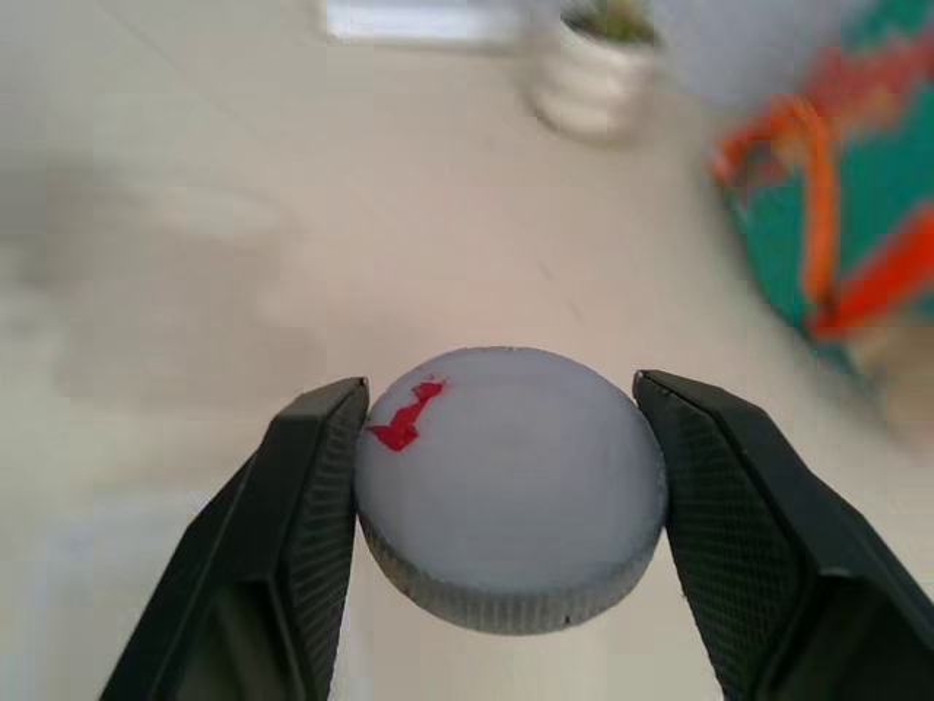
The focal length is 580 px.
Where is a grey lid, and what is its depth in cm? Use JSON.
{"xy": [507, 487], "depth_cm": 8.2}
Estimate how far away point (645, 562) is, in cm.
7.9
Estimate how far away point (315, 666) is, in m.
0.066
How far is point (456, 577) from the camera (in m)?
0.073
